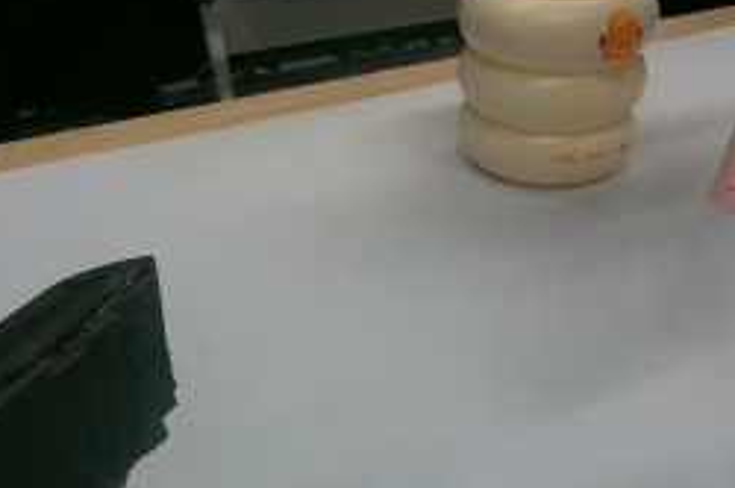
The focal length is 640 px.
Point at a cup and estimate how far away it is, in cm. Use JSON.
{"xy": [557, 19], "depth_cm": 30.1}
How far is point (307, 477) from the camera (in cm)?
21.0
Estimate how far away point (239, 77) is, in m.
1.954
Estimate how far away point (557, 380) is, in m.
0.242
